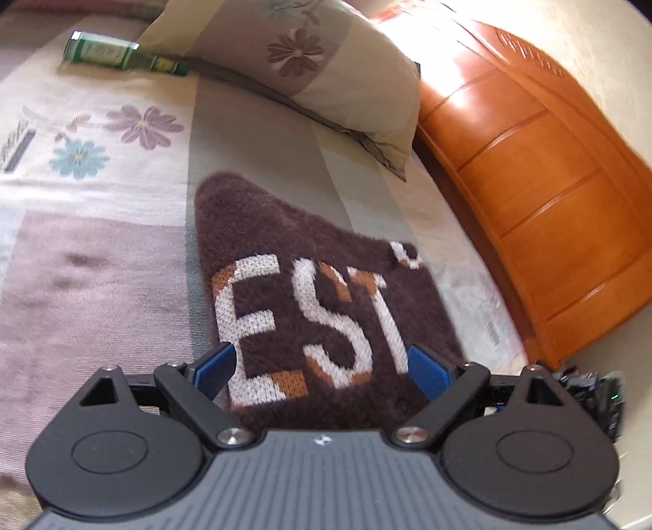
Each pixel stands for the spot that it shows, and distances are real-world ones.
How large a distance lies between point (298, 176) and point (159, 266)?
27.4 cm

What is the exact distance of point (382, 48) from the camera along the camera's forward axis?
0.552 m

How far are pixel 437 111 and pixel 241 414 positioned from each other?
111.9 cm

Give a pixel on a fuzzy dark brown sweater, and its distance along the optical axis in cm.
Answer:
(310, 261), 25.1 cm

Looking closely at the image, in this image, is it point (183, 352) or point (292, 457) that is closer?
point (292, 457)

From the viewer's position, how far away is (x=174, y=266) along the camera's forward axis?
10.06 inches

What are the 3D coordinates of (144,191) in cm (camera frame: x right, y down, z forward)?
(-19.1, -9.0, 27.5)

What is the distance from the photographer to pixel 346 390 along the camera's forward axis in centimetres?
20.2

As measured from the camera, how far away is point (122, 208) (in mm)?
248

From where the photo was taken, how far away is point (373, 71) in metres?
0.553

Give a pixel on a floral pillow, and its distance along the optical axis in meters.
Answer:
[318,69], 0.506 meters

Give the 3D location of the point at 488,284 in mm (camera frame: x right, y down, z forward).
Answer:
(432, 25, 702)

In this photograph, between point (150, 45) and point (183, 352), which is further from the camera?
point (150, 45)

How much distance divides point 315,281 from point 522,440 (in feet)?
0.653

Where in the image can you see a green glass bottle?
(122, 53)

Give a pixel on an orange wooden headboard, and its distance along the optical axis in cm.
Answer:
(550, 184), 64.9 cm

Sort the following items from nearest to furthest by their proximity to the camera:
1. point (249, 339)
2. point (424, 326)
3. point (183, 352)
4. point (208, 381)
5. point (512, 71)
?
point (208, 381), point (249, 339), point (183, 352), point (424, 326), point (512, 71)

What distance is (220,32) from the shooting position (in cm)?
39.5

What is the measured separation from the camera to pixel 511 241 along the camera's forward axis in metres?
0.721

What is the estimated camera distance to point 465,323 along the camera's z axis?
20.17 inches

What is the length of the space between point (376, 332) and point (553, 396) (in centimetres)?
18.9
